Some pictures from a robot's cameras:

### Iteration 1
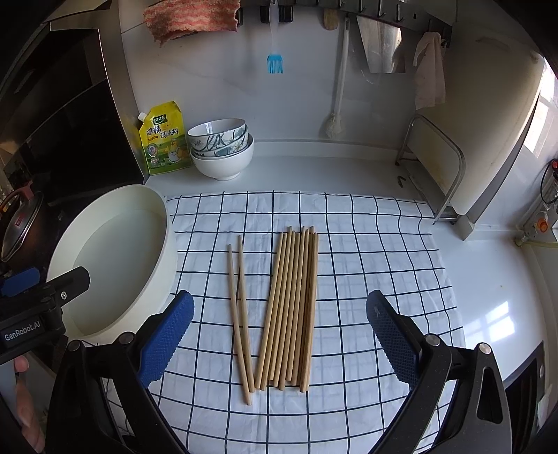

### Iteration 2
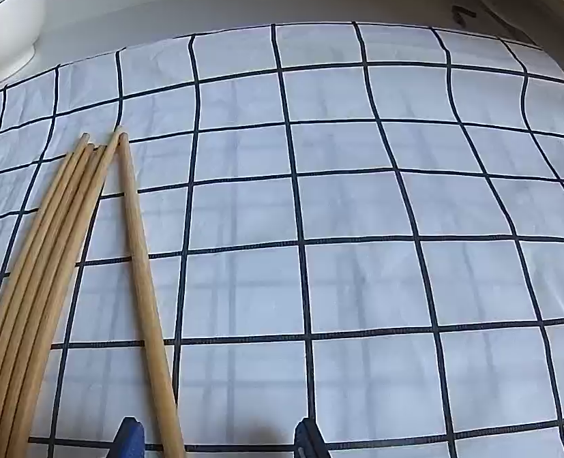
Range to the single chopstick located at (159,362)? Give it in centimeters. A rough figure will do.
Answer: It's about 14 cm away.
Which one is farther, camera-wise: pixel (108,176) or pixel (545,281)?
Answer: Pixel (108,176), I'd say.
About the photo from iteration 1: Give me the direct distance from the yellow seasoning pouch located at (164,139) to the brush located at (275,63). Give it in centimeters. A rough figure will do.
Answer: 31 cm or so.
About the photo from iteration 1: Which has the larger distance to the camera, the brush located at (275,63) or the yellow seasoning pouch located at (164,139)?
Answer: The yellow seasoning pouch is further.
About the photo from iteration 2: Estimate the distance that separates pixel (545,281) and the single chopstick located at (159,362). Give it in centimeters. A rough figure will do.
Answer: Around 16 cm, point to point.
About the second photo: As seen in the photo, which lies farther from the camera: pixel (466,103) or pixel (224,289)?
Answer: That's pixel (466,103).
